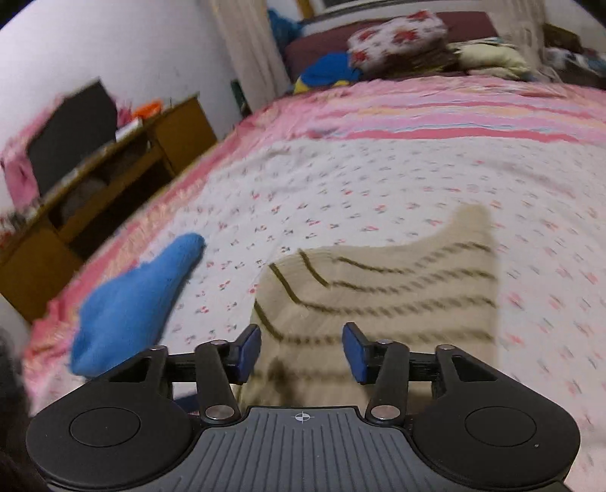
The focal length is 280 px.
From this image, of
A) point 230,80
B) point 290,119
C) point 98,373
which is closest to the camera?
point 98,373

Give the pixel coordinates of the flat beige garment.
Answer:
[383, 288]

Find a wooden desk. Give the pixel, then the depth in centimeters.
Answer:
(99, 189), 95.3 centimeters

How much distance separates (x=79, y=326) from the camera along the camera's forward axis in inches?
12.61

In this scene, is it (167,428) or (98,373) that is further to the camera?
(98,373)

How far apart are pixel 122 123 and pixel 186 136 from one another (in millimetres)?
412

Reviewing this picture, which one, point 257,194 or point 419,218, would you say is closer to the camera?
point 419,218

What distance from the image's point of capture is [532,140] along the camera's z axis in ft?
1.17

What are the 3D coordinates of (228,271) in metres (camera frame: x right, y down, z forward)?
(-0.097, 0.012, 0.357)

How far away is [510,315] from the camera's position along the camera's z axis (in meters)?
0.19

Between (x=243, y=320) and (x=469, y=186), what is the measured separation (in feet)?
1.09

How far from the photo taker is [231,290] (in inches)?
12.81

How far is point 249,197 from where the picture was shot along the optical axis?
466mm

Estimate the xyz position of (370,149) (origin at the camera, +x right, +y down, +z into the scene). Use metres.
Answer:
(0.125, -0.211, 0.491)

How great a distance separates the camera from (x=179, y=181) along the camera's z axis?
0.80 meters

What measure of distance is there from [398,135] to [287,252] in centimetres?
35.8

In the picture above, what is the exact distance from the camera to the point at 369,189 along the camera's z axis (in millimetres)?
400

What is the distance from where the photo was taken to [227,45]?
1.71 meters

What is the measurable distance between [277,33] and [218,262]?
223.0 centimetres
